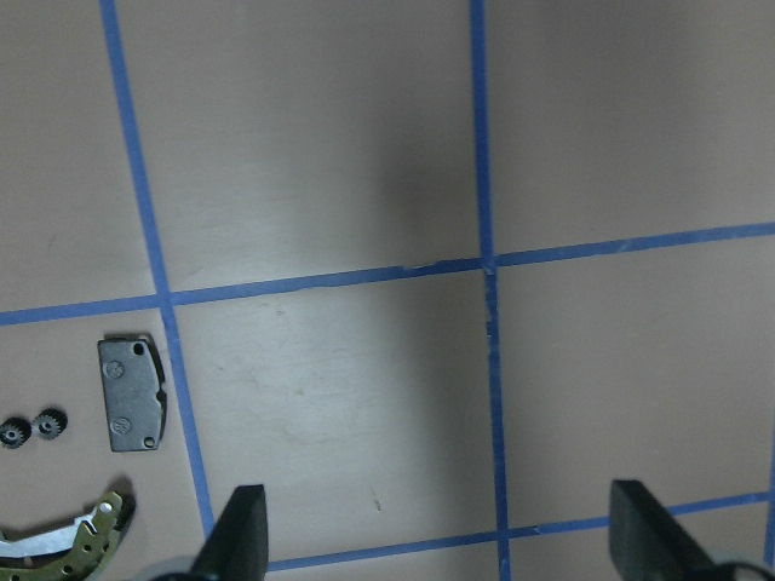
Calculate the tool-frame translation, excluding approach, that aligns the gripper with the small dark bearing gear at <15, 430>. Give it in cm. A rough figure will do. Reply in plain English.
The in-plane displacement from the gripper axis to the small dark bearing gear at <15, 430> amounts to 30 centimetres left and 7 centimetres down.

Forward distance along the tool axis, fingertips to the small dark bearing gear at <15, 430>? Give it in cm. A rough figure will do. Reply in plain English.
In the gripper's forward direction, the gap from the tips to the small dark bearing gear at <15, 430> measures 25 centimetres.

